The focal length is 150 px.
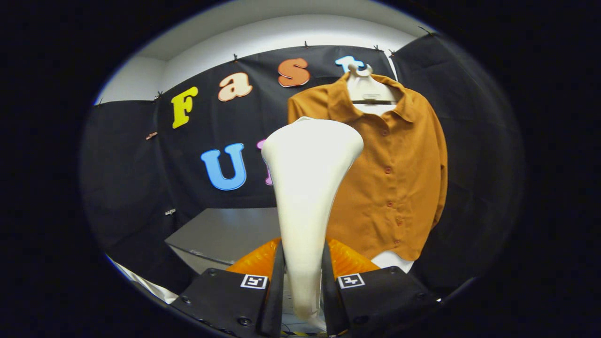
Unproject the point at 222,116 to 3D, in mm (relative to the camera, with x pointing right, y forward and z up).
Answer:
(-478, 748, 394)

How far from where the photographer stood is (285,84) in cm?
71.2

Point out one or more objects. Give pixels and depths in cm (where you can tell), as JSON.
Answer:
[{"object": "white garment steamer", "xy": [307, 188], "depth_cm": 11.6}, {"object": "mustard-brown buttoned shirt", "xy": [399, 178], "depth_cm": 28.0}, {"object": "pale hanger", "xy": [368, 88]}, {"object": "small square black-and-white marker", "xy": [254, 281], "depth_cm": 6.1}, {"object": "black cloth wall", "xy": [127, 178]}]

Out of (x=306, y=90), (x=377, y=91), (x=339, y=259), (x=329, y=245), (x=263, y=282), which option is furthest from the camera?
(x=306, y=90)

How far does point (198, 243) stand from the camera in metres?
0.335

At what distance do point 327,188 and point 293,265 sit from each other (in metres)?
0.078

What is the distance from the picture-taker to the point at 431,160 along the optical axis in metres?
0.251

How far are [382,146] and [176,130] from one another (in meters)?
1.180

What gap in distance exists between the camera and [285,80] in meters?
0.702

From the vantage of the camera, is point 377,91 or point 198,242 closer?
point 377,91

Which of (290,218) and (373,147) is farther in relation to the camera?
(373,147)

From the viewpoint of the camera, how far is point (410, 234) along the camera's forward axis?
300mm

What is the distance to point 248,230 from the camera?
15.86 inches

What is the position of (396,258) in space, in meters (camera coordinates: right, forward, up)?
(0.272, 0.327, -0.280)

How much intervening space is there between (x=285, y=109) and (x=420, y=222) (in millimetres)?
813

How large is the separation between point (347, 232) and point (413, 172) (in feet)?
0.720

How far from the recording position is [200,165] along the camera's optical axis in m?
0.827

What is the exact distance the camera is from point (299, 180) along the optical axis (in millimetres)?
118
